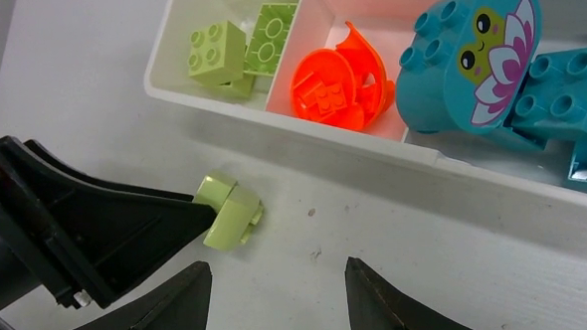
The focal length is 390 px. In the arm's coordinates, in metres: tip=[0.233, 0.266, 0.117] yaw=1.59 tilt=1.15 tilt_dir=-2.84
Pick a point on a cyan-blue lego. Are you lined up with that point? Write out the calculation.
Cyan-blue lego: at (465, 63)
Spot straight below the gripper: (369, 277)
Offset right in the picture ≈ 0.069 m
Offset up in the picture ≈ 0.076 m
Picture right, in the arm's axes = (cos(yaw), sin(yaw)) = (cos(1.59), sin(1.59)) = (-0.019, 1.000)
Picture up, in the arm's axes = (-sin(yaw), cos(yaw)) = (-1.000, -0.019)
Move = offset right * picture right + offset up * picture up = 0.069 * (-0.019, 1.000) + 0.076 * (-1.000, -0.019) = (-0.077, 0.068) m
Goal = tip + move = (0.233, 0.266) + (-0.077, 0.068) = (0.156, 0.334) m
Distance to move = sqrt((-0.077)^2 + 0.068^2) = 0.103 m
Lined up (within 0.02 m)? 0.103 >= 0.02, so no
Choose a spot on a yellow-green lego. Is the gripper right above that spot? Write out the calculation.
Yellow-green lego: at (217, 58)
Spot straight below the gripper: (369, 277)
Offset right in the picture ≈ -0.068 m
Offset up in the picture ≈ 0.133 m
Picture right, in the arm's axes = (cos(yaw), sin(yaw)) = (cos(1.59), sin(1.59)) = (-0.019, 1.000)
Picture up, in the arm's axes = (-sin(yaw), cos(yaw)) = (-1.000, -0.019)
Move = offset right * picture right + offset up * picture up = -0.068 * (-0.019, 1.000) + 0.133 * (-1.000, -0.019) = (-0.132, -0.071) m
Goal = tip + move = (0.233, 0.266) + (-0.132, -0.071) = (0.101, 0.195) m
Distance to move = sqrt((-0.132)^2 + (-0.071)^2) = 0.150 m
Lined up (within 0.02 m)? 0.150 >= 0.02, so no
